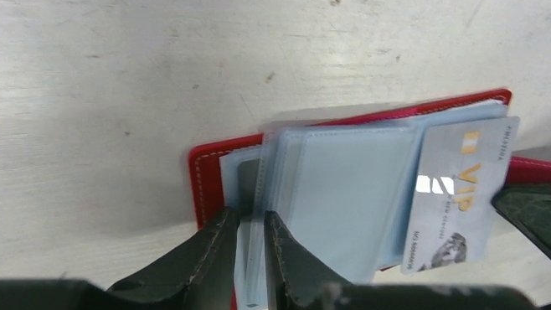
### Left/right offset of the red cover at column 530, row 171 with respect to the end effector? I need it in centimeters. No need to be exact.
15 centimeters to the right

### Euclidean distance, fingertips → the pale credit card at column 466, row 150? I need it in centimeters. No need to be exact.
11 centimeters

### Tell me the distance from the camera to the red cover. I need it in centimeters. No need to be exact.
20 centimeters

